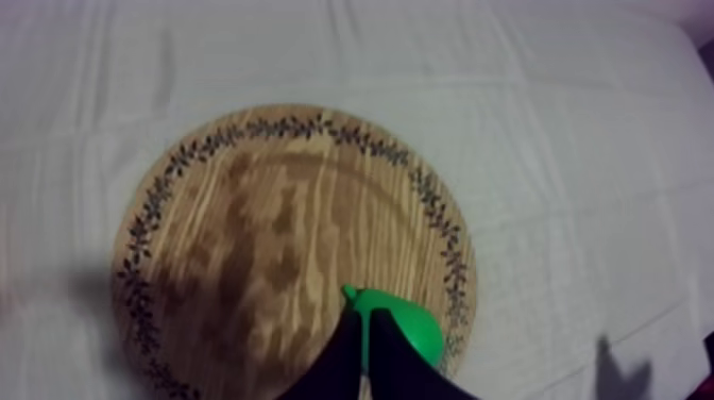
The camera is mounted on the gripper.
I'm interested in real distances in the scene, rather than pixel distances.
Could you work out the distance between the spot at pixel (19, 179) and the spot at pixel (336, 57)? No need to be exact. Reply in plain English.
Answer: Straight line: 38 cm.
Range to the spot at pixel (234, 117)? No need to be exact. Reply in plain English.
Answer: 39 cm or so.
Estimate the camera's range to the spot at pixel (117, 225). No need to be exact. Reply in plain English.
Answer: That's 34 cm.
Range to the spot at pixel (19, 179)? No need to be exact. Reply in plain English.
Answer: Looks like 32 cm.
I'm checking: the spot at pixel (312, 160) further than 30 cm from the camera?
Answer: yep
